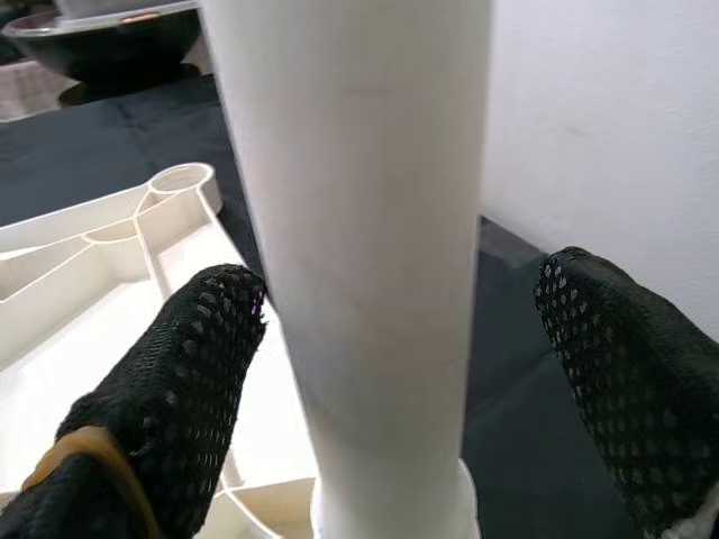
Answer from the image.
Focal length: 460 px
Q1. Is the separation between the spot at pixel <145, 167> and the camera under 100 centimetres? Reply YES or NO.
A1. YES.

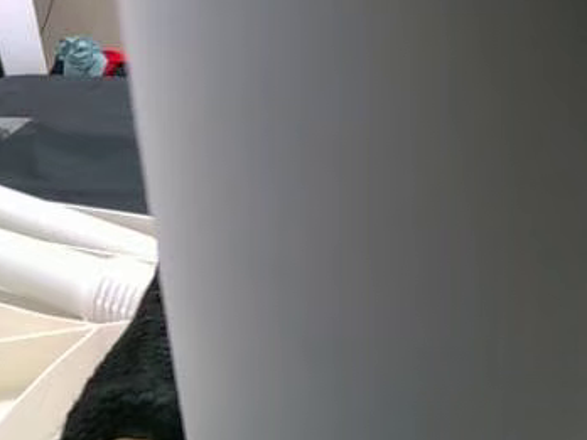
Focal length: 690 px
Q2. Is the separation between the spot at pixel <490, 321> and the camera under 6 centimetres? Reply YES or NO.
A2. YES.

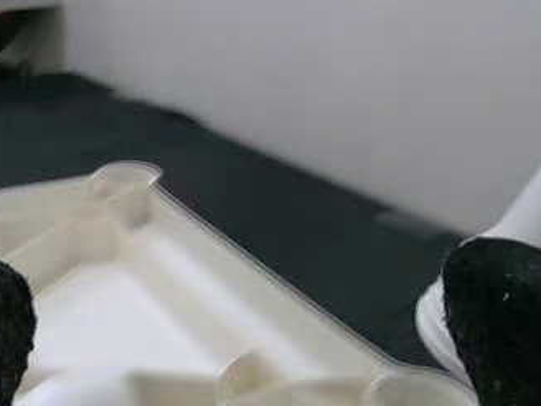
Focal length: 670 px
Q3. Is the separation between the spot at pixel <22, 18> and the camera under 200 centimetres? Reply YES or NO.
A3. YES.

